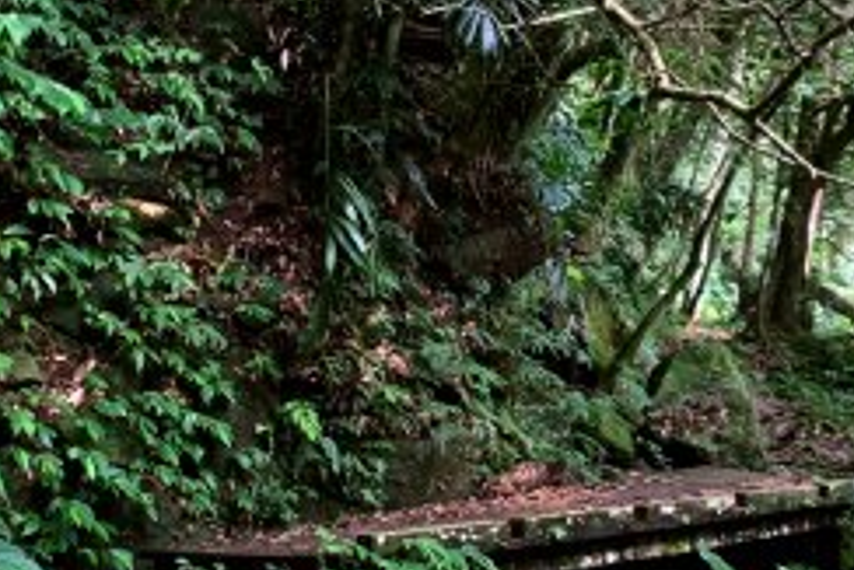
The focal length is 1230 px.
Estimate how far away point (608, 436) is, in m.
6.250
